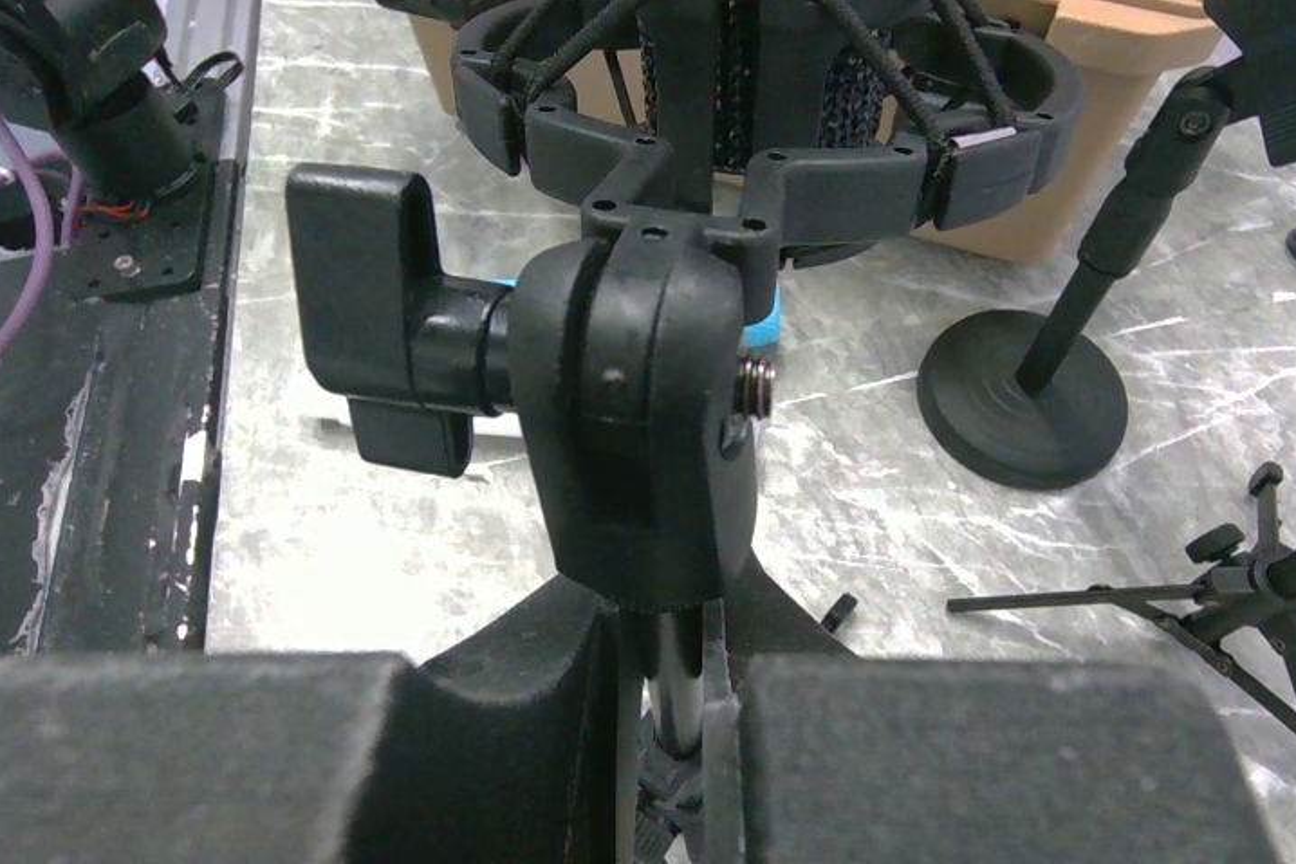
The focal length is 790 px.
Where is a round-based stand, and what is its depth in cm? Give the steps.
Pixel: (1035, 441)
Edge pixels: (927, 353), (1117, 448)
Apparent size = sqrt((1117 - 927)^2 + (448 - 353)^2) = 212 px
Physical size: about 10.8 cm
Depth = focal length * physical size / apparent size = 790 * 10.8 / 212 = 40.2 cm
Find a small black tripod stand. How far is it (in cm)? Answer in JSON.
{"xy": [1253, 592], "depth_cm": 29.7}
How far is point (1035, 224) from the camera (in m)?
0.439
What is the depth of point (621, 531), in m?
0.081
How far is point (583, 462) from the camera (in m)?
0.074
